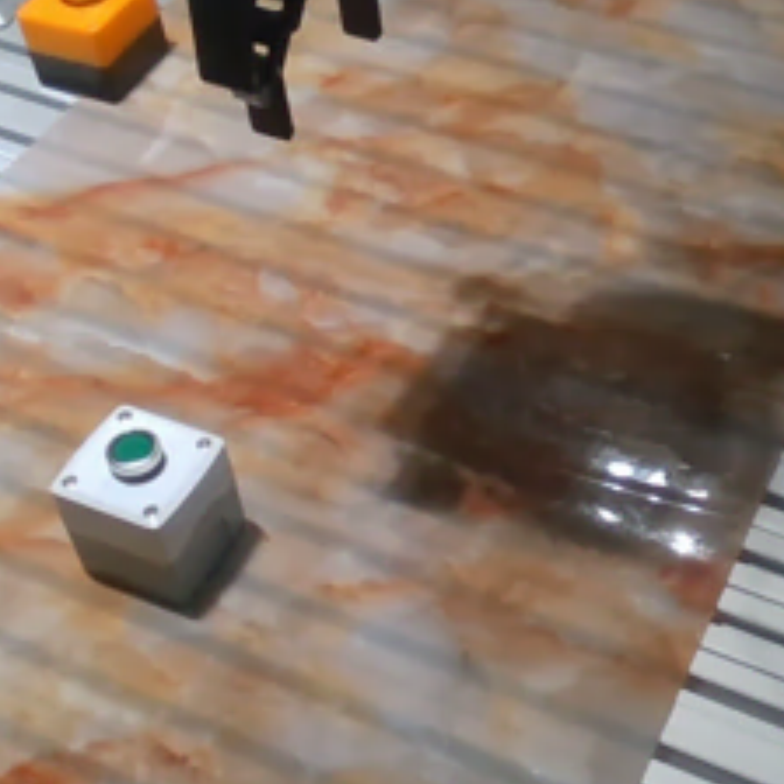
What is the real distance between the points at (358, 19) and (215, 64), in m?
0.121
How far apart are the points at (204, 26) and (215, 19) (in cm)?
0.6
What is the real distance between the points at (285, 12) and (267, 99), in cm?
4.6
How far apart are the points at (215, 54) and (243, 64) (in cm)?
2.0
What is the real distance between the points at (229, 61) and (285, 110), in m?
0.043
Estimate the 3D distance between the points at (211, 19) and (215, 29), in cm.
0.5
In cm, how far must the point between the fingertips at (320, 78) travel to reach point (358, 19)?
4.4
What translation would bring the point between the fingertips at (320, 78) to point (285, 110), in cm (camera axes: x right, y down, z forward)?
-1.2, 2.5, -4.3
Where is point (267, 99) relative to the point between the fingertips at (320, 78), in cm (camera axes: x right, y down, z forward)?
-1.9, 2.1, -5.2
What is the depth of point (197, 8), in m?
0.737
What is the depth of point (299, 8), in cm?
76.6
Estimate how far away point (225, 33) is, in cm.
73.8
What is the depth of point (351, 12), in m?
0.854
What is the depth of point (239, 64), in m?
0.746
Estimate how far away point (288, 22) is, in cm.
76.2
